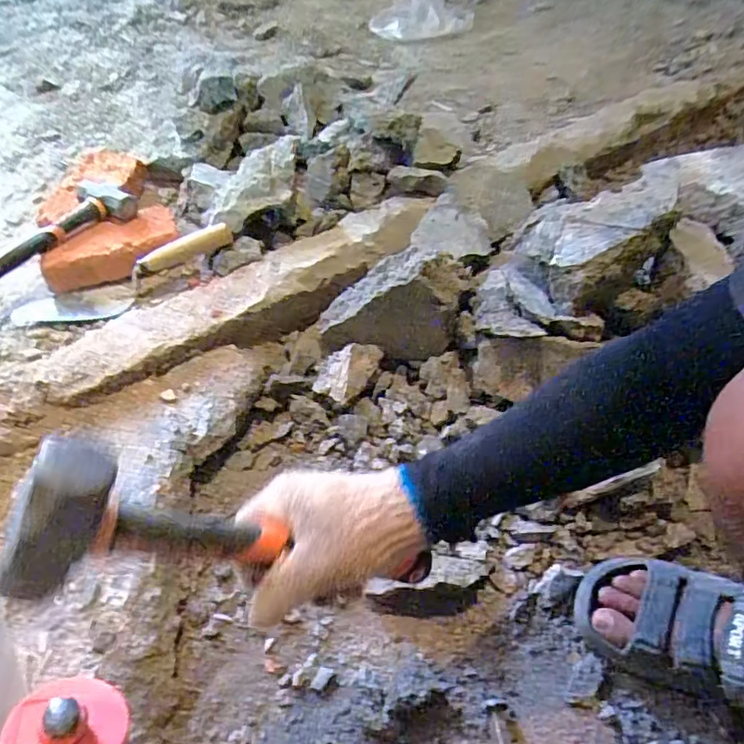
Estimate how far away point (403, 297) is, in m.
0.71
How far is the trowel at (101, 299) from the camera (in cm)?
83.6
